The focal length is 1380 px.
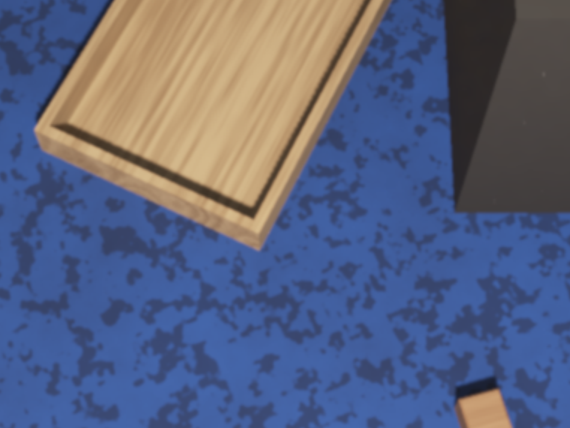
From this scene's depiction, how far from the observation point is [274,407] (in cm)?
72.4

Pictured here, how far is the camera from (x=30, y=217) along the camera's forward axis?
2.502 feet

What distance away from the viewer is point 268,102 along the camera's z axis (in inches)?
30.91

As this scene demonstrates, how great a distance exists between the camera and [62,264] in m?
0.75

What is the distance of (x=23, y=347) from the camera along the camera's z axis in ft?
2.41

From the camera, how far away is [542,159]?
0.69 m

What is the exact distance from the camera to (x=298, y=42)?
2.622 ft
